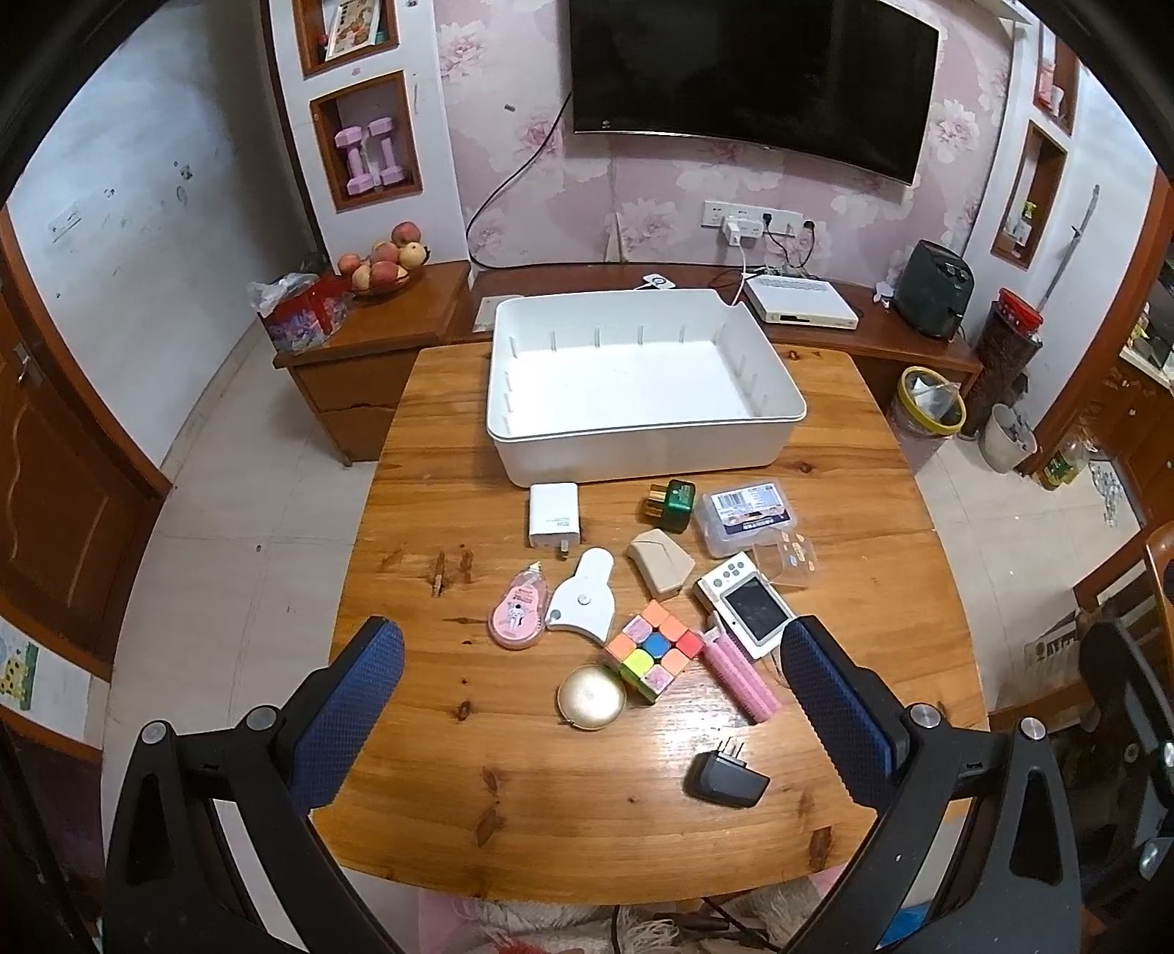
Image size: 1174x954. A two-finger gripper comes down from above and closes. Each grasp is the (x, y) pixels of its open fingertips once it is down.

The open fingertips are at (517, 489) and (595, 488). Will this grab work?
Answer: No

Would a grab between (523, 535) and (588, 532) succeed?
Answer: Yes

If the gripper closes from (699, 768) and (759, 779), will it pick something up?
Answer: No

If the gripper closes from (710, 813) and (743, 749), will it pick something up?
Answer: Yes

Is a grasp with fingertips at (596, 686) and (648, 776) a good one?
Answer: No

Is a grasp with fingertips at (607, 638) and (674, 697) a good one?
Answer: Yes

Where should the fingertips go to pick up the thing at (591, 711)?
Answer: [[598, 642], [657, 716]]

